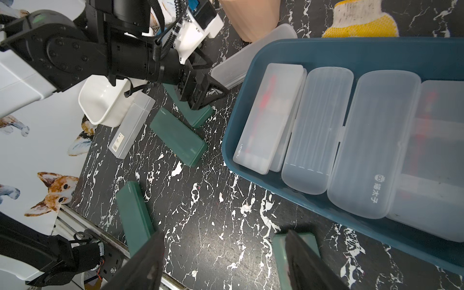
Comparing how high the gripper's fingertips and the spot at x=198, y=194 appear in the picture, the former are lower.
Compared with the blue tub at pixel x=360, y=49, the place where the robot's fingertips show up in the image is lower.
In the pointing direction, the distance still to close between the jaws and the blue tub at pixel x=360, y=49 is 237 millimeters.
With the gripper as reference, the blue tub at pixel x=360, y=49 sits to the right.
